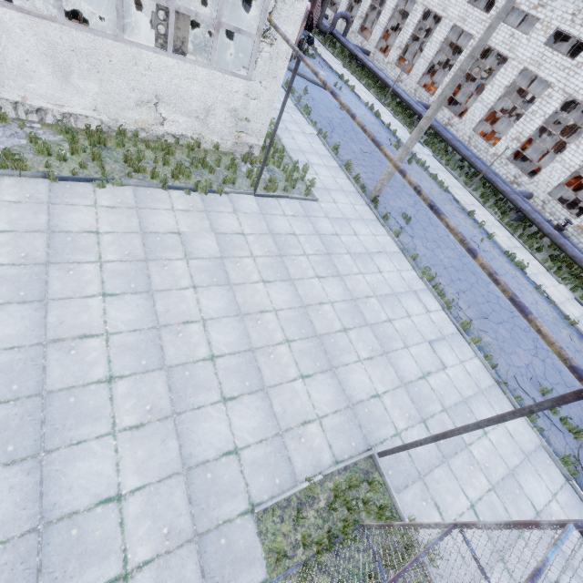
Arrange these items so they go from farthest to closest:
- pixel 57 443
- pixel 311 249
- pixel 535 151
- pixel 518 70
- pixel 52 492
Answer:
pixel 535 151 > pixel 518 70 > pixel 311 249 > pixel 57 443 > pixel 52 492

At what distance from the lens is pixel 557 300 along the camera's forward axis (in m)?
15.9

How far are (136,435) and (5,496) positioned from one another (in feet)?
5.74

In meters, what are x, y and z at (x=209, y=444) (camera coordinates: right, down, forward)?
(-1.58, 2.96, 5.66)

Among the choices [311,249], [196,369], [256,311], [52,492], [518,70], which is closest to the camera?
[52,492]

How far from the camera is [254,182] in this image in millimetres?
11203

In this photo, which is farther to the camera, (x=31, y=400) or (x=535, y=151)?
(x=535, y=151)

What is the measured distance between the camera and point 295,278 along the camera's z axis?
9250 millimetres

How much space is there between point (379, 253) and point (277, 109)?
11.1 meters

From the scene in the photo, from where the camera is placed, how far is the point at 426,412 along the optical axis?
8086 millimetres

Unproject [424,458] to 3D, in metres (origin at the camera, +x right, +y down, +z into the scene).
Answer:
(3.28, 4.14, 7.21)

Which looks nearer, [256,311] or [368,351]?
[256,311]

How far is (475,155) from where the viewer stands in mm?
23797

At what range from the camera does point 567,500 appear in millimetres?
8109

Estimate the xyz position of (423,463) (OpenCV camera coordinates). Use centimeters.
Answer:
(322, 420, 713)

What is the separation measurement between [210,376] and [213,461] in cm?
165

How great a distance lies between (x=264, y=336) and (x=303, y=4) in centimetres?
1032

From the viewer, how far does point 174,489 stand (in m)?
5.05

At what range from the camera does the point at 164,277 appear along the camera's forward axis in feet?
24.5

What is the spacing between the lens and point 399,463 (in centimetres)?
689

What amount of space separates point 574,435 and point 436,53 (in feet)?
114

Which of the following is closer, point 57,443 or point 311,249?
point 57,443

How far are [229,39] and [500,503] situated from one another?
66.8 feet
